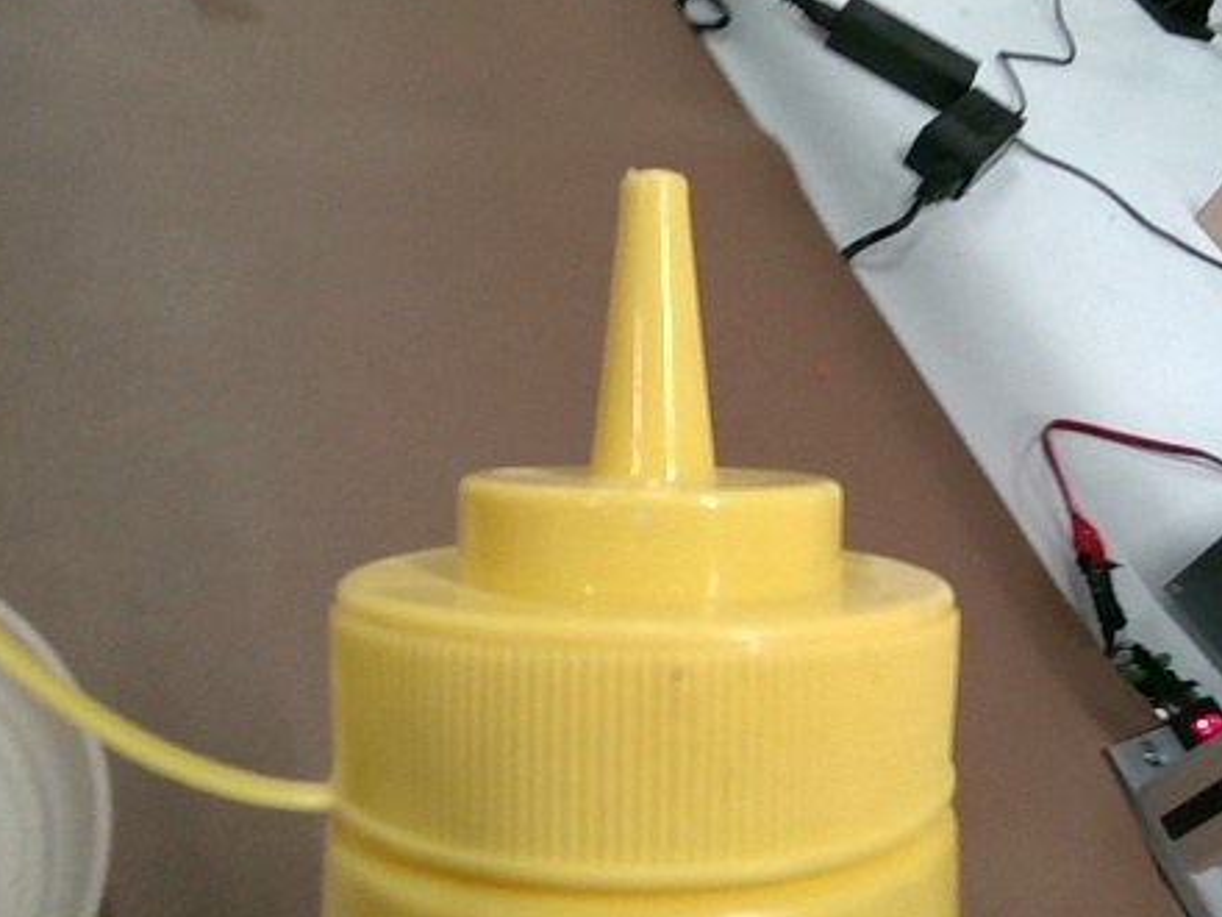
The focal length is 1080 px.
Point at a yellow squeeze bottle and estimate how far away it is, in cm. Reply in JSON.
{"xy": [640, 912], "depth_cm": 8.1}
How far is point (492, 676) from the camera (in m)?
0.08
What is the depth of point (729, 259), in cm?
55.3
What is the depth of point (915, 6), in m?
0.86
